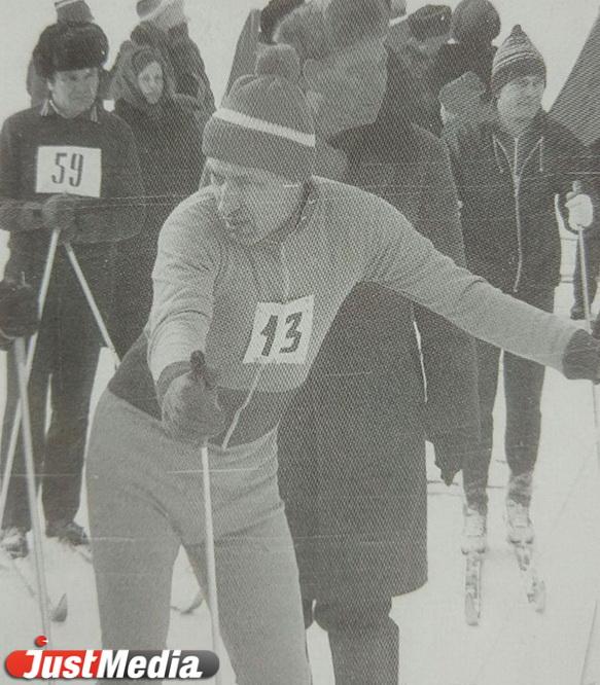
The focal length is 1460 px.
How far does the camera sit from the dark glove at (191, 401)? The depth is 3.444 m.
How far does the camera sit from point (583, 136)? The depth is 3.954 m.
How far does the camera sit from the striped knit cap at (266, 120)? The depth is 3.662 m.
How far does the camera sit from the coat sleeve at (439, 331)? The depth is 3.874 m.
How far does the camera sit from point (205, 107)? The depth is 3.826 m.
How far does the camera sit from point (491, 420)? The depth is 3.931 m.
